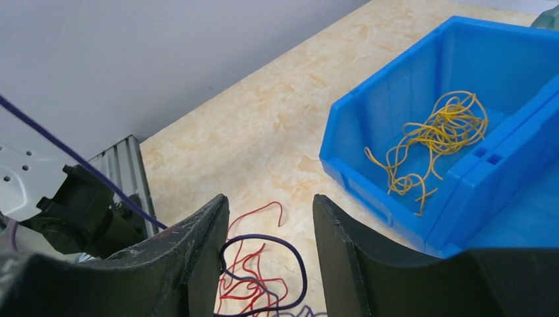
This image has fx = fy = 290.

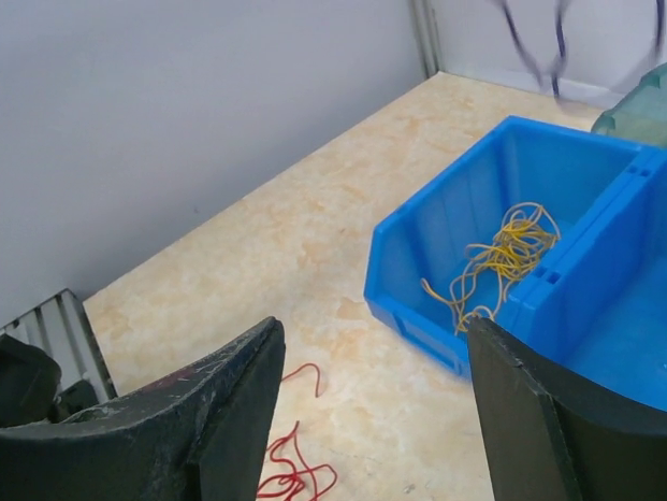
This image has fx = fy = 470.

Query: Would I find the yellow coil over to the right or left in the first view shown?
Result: right
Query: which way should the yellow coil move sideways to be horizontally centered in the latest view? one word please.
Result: left
